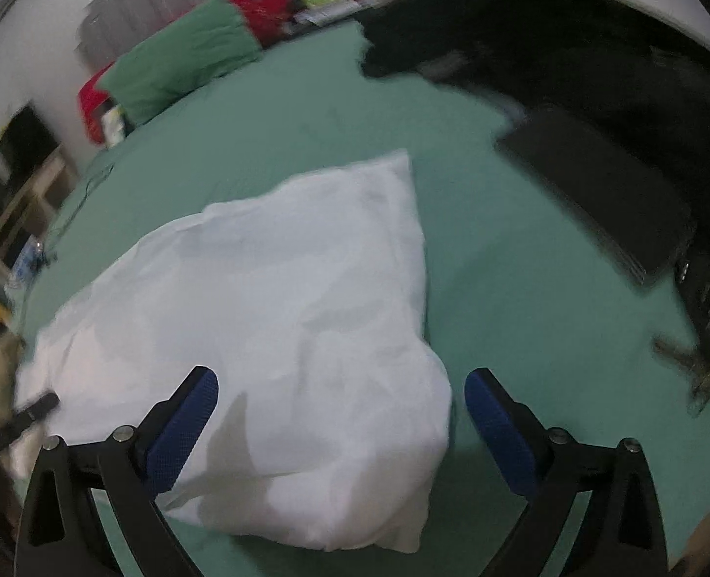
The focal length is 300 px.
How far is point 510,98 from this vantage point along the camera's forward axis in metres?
0.214

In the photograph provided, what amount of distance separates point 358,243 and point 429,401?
0.101 m

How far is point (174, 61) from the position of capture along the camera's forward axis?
697 millimetres

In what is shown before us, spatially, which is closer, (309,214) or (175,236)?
(309,214)

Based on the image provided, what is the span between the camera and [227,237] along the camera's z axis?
0.227 m

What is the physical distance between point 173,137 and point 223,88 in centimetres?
24.6

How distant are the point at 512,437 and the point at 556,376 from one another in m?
0.070

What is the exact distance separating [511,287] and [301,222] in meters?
0.144

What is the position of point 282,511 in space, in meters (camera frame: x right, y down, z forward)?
(-0.031, 0.100, 0.105)

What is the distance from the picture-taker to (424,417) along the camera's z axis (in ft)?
0.385

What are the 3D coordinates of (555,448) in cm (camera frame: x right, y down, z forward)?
(5.3, 4.2, 5.8)

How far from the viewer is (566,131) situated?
168 millimetres

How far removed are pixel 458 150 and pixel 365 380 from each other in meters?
0.195

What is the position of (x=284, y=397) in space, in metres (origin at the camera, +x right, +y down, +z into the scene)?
(-0.034, 0.053, 0.138)

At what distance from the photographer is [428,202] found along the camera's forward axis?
0.647 ft

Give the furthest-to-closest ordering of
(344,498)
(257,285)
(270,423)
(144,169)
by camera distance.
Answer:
(144,169)
(257,285)
(270,423)
(344,498)

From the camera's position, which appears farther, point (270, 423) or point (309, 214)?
point (309, 214)

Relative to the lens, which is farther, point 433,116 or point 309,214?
point 433,116

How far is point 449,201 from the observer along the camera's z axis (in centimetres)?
19.3

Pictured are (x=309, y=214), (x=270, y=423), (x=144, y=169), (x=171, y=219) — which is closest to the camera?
(x=270, y=423)

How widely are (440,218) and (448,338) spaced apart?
8.3 cm

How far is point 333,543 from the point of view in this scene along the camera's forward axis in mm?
91

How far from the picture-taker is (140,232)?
310 mm
